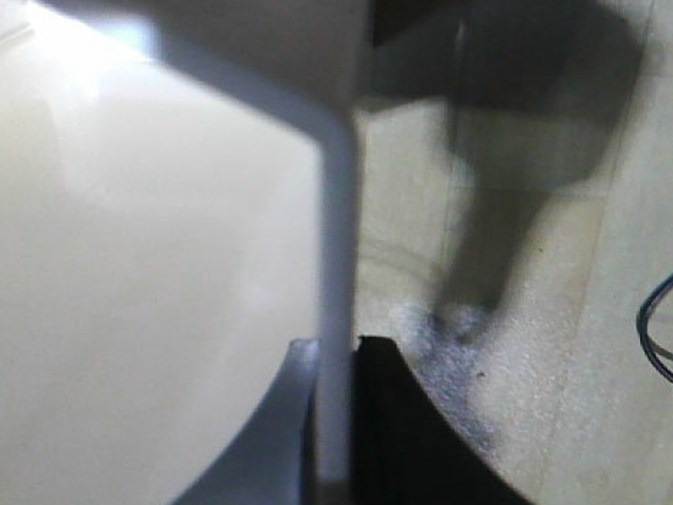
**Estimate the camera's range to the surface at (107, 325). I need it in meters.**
Around 0.260 meters.

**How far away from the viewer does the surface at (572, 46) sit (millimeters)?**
I'd say 577 millimeters.

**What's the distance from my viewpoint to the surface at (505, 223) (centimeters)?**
It's about 66.3 centimeters away.

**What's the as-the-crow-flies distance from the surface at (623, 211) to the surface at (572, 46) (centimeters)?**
Close to 15.6 centimeters.

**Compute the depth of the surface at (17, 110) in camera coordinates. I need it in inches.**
15.9 inches from the camera.

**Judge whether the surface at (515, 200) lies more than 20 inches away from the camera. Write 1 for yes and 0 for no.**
1

